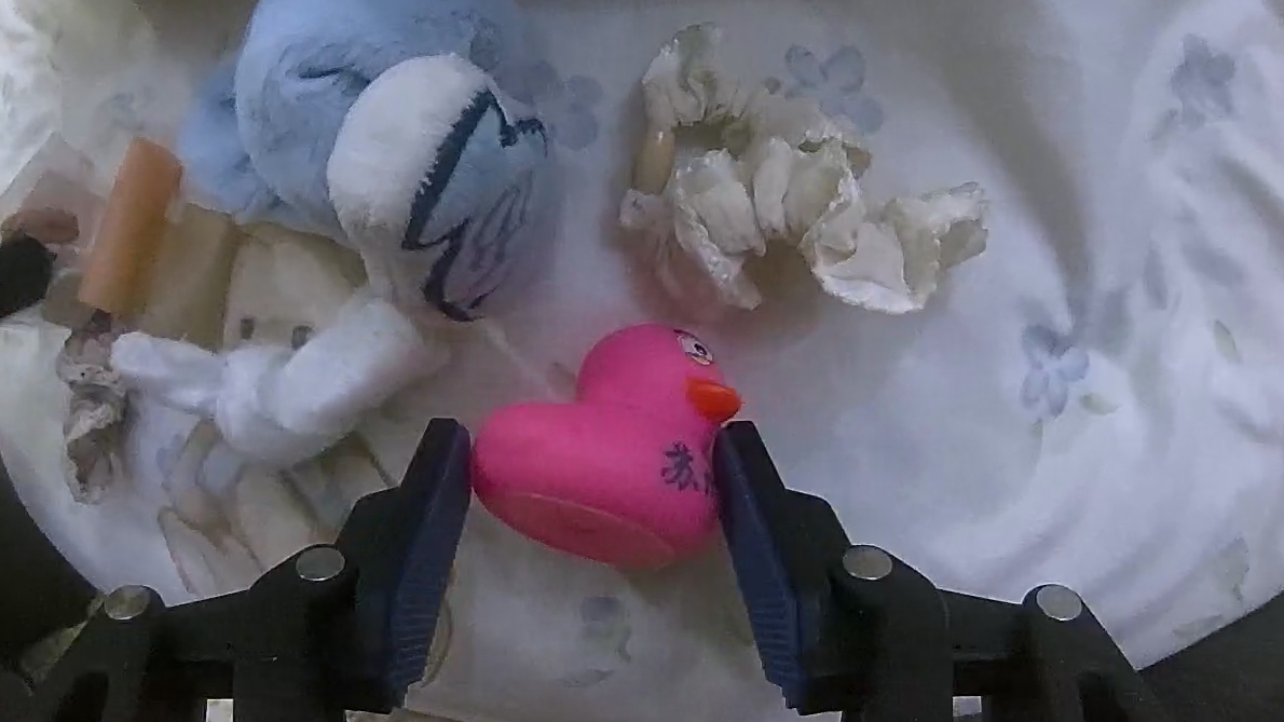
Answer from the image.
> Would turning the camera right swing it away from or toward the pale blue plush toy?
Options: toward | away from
away from
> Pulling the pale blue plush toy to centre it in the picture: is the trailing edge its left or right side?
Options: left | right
left
